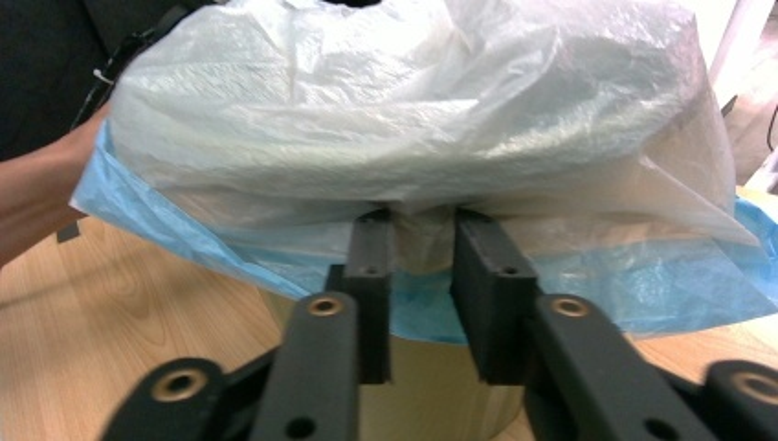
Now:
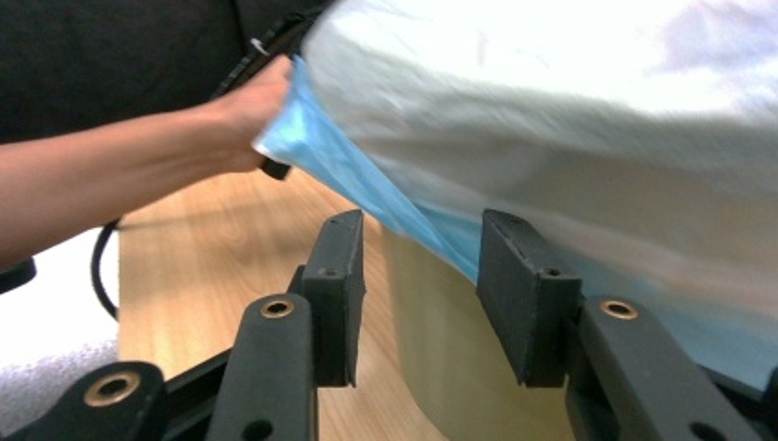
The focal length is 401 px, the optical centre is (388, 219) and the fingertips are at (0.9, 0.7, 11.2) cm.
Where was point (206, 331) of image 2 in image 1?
[104, 399]
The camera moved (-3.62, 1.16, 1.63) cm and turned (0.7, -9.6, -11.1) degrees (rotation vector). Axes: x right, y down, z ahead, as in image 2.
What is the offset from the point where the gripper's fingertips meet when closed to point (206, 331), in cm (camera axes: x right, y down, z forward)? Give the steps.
Match in image 1: (104, 399)
Lens distortion: small
Corrected for the turn = (104, 399) rotated by (-0.7, 9.6, 11.1) degrees = (168, 340)
Disparity in x = 168 - 206 = -38 px
Pixels from centre = 168 - 388 = -220 px
Depth = (focal length · move right - pixels from centre · move ahead) / disparity = (401 · (-3.62) - (-220) · 1.63) / (-38) = (-1451.62 - (-358.6)) / (-38) = -1093.02 / (-38) = 28.8 cm
Right of the camera = (x - centre x) · depth / focal length = (206 - 388) · 28.8 / 401 = -13.1 cm
Down from the camera = (y - centre y) · depth / focal length = (331 - 219) · 28.8 / 401 = 8.0 cm
From the fingertips = (right, down, depth) - fingertips = (-13.1, 8.0, 28.8) - (0.9, 0.7, 11.2) = (-14.0, 7.3, 17.6) cm
Between the fingers? no
